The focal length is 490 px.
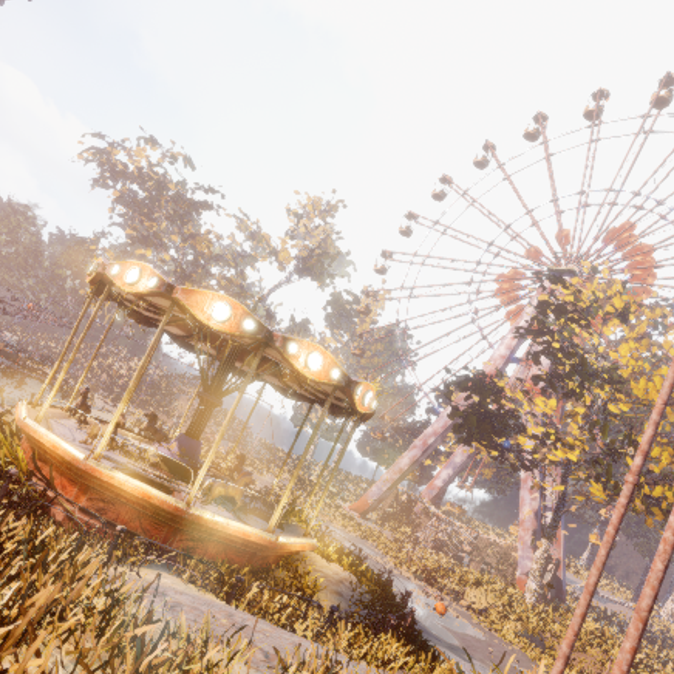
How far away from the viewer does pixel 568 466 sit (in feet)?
92.8

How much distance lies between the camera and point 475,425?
88.8ft

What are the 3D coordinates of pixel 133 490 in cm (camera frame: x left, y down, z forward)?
(362, 275, 819)

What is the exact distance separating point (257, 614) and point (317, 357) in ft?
15.5

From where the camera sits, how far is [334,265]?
244 ft

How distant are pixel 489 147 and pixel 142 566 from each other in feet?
206

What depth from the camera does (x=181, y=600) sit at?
6.13 m

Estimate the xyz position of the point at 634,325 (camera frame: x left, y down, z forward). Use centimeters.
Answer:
(-1499, -35, 2746)

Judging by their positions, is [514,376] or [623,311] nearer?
[623,311]

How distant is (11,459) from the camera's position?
28.7ft

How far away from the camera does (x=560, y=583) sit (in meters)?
40.3

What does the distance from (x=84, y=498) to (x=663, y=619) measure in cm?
7233

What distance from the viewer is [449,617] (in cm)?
2007

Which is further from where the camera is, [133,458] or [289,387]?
[289,387]

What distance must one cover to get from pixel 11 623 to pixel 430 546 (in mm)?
43122

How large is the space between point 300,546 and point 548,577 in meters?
37.2

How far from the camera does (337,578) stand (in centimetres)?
1123

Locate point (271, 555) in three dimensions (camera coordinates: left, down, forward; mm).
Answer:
(1452, 4790, 10233)

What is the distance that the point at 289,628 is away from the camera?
25.0 ft

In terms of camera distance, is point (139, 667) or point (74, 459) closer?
point (139, 667)

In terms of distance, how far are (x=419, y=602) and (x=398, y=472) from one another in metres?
23.4

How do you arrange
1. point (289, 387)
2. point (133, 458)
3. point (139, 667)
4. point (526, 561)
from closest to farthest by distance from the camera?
point (139, 667)
point (133, 458)
point (289, 387)
point (526, 561)

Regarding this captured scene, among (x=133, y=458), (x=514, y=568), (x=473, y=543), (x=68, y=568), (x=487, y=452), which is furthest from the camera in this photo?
(x=473, y=543)
